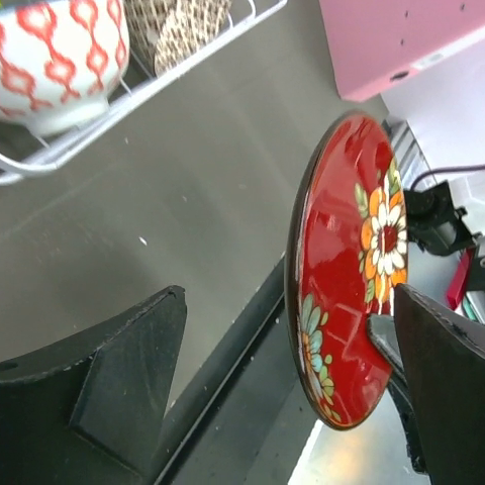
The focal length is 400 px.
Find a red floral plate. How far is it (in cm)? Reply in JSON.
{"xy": [348, 245], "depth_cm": 21.0}
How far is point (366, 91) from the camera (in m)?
0.613
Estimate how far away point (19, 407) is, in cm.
6.1
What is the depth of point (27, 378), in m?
0.064
